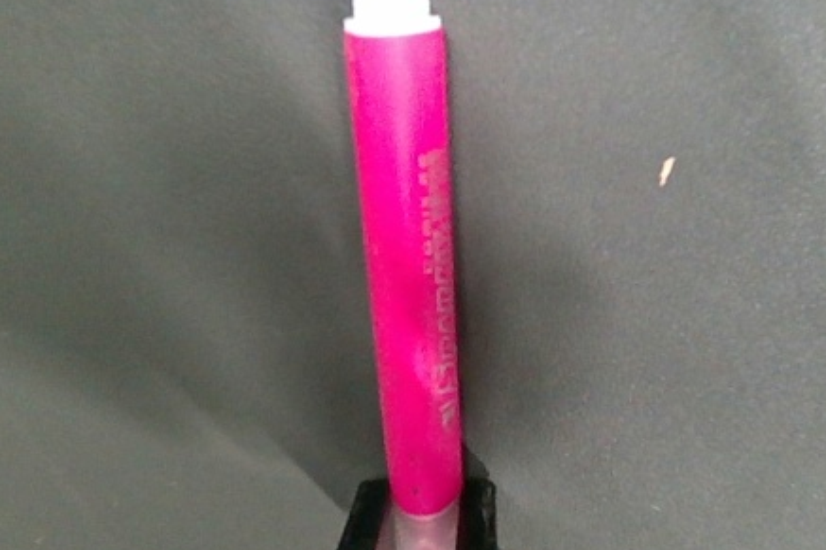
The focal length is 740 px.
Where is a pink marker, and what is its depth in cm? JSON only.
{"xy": [390, 31], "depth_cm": 10.9}
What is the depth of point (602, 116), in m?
0.12
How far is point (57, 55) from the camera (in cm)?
13.1
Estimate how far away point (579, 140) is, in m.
0.12
